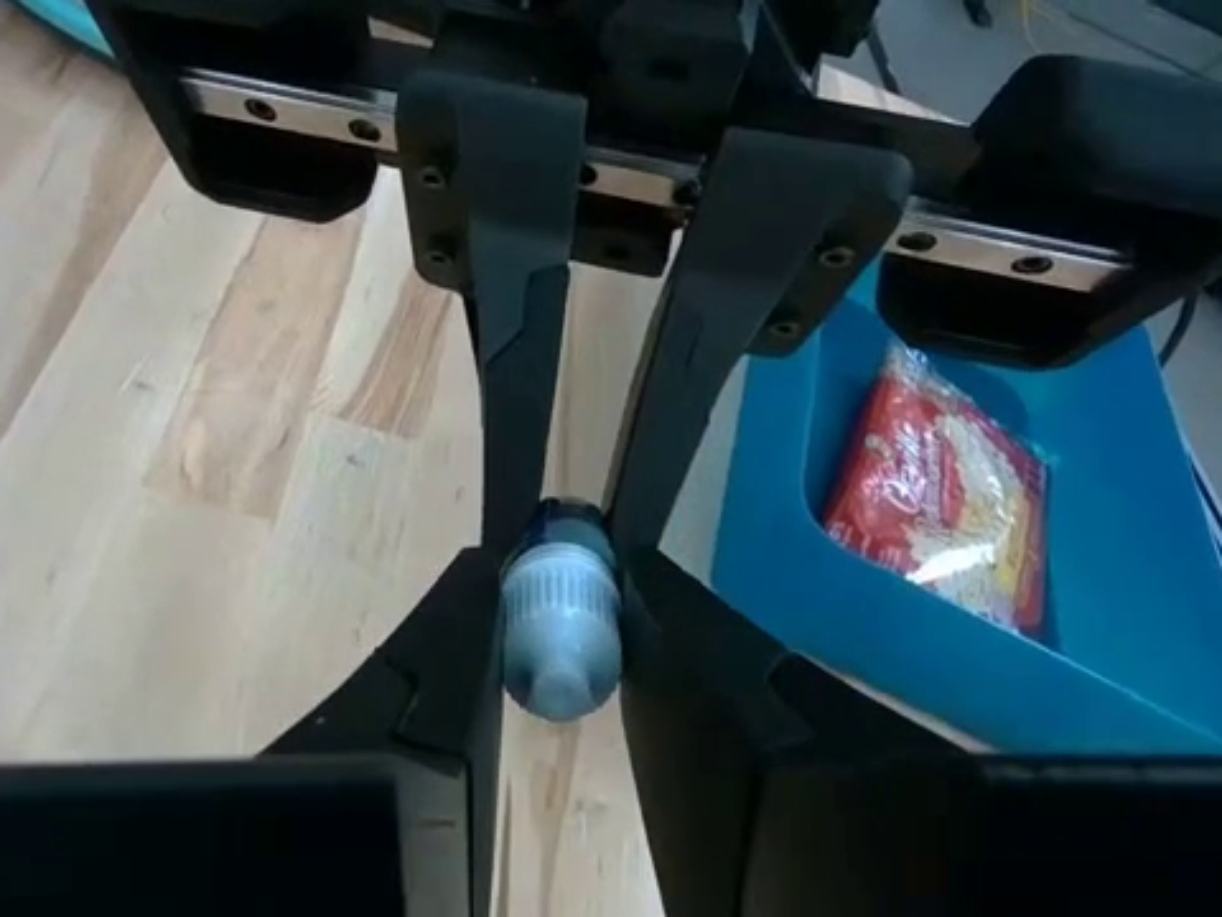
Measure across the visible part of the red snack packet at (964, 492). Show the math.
True size ≈ 9.8 cm
Edge pixels: (854, 437), (1043, 532)
Size in pixels = √((1043 - 854)² + (532 - 437)²) = 212 px
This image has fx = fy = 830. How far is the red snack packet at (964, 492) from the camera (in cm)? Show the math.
Depth = focal length · true size / size in pixels = 830 · 9.8 / 212 = 38.4 cm
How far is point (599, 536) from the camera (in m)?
0.11
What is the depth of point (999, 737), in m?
0.31
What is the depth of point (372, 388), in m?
0.32
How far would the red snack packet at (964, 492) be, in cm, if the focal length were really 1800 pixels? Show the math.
Depth = focal length · true size / size in pixels = 1800 · 9.8 / 212 = 83.2 cm
